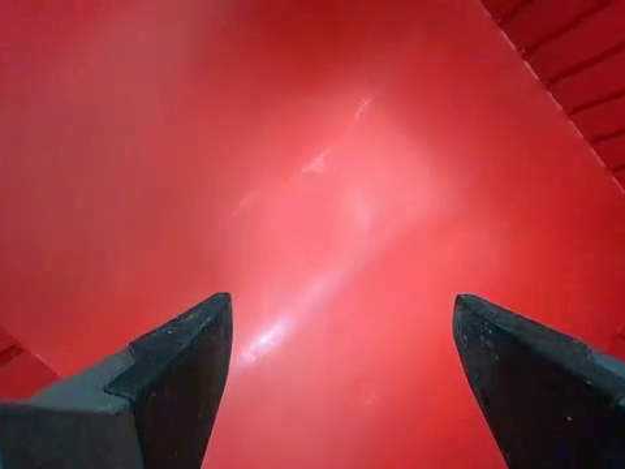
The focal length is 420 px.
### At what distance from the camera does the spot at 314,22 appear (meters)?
0.243 m

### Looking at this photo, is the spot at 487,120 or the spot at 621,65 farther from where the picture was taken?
the spot at 487,120

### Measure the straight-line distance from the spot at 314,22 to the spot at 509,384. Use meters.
0.224 m

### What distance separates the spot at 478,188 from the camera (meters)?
0.266 m

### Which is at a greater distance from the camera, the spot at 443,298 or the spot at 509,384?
the spot at 443,298

